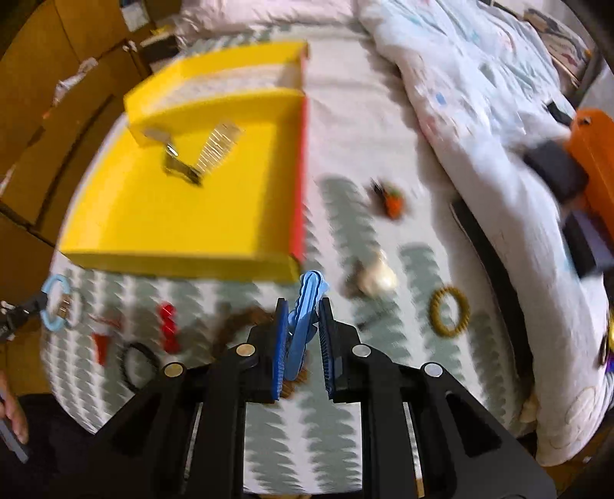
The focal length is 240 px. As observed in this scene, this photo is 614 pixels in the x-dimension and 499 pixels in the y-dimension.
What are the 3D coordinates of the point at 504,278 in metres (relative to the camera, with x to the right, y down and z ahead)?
(0.263, 0.041, 0.225)

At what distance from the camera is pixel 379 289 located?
19.3 centimetres

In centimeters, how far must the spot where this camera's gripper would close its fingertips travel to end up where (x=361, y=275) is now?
9.1

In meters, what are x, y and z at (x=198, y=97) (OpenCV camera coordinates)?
(-0.174, -0.250, 0.313)

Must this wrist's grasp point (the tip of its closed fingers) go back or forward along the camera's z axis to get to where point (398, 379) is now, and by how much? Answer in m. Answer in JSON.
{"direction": "back", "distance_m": 0.069}

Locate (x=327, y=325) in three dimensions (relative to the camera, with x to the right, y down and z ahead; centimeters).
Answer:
(1.0, 3.2, 9.3)

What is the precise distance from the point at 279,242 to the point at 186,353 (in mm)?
154

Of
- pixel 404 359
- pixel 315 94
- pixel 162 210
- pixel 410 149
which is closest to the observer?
pixel 404 359

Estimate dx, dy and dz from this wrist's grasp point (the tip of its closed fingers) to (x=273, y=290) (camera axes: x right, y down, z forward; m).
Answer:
(-0.029, 0.004, 0.091)

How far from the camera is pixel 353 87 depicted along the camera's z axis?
14.13 inches

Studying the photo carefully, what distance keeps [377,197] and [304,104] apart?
15.3cm

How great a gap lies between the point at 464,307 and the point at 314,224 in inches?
7.48

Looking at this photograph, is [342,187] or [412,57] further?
[412,57]

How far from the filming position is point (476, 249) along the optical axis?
0.246m

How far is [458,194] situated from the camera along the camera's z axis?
272 mm

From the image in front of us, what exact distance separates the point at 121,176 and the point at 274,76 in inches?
12.64

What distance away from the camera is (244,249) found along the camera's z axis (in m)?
0.233

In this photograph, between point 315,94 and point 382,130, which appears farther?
point 315,94

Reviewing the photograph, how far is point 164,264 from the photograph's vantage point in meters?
0.197

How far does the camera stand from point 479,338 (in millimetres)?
199

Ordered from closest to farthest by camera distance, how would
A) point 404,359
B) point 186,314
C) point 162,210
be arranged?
point 404,359 < point 186,314 < point 162,210

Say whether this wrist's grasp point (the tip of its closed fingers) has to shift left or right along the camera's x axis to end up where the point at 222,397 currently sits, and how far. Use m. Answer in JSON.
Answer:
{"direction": "left", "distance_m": 0.023}

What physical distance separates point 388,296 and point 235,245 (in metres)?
0.160

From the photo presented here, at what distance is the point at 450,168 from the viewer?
0.257 m

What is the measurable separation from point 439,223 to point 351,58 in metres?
0.462

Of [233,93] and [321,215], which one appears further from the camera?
[233,93]

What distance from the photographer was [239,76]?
357mm
